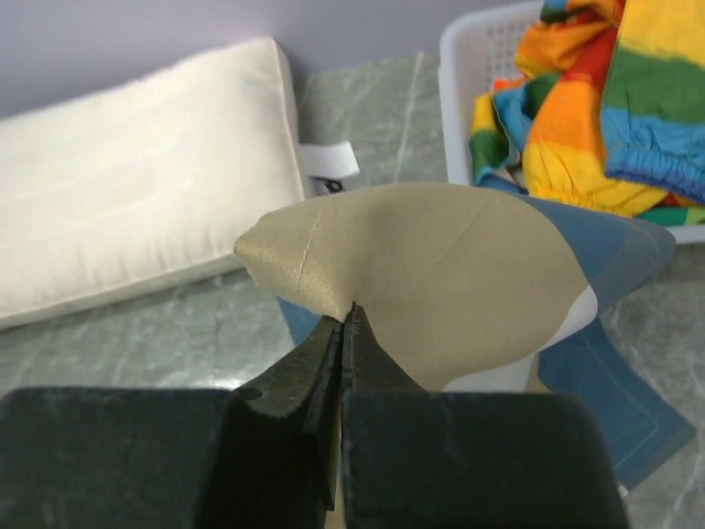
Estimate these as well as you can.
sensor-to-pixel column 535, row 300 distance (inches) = 7.3
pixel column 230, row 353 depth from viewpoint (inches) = 19.1
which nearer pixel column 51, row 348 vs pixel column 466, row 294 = pixel column 466, row 294
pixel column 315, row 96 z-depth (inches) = 23.0
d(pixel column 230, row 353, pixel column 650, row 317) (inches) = 17.0
